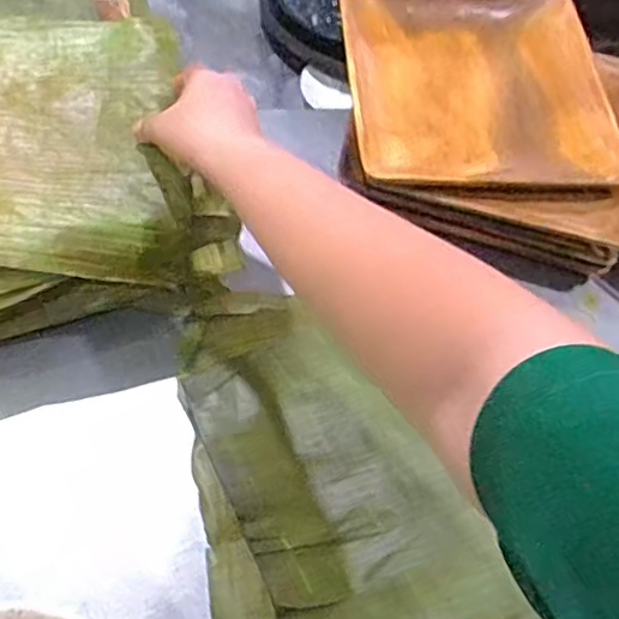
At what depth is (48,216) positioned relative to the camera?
1.653 feet

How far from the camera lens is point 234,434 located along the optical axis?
53.4 centimetres

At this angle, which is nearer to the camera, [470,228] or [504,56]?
[470,228]

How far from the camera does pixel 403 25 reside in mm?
774

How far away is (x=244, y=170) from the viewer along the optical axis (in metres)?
0.438

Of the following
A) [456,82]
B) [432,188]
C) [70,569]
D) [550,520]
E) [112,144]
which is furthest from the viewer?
[456,82]

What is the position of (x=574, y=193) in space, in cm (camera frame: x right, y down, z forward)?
(24.7, -10.8, 68.2)

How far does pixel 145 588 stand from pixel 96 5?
20.39 inches

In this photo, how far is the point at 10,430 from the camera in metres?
0.548

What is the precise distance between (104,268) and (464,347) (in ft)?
0.979

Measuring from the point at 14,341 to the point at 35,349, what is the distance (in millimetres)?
20

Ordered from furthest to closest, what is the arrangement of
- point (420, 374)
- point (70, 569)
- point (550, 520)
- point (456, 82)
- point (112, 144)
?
point (456, 82), point (112, 144), point (70, 569), point (420, 374), point (550, 520)

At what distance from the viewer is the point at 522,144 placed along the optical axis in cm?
70.5

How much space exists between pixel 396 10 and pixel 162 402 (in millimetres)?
508

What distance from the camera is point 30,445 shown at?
54.3 centimetres

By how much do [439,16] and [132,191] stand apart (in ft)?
1.475

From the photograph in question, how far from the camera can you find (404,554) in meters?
0.518

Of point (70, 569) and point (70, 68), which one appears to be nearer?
point (70, 569)

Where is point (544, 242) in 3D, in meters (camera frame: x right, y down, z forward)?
(0.220, -0.062, 0.683)

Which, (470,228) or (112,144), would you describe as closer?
(112,144)

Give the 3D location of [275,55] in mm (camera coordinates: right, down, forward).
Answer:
(-51, -352, 958)

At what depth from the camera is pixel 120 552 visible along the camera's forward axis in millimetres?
502

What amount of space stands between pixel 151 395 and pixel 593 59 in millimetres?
580
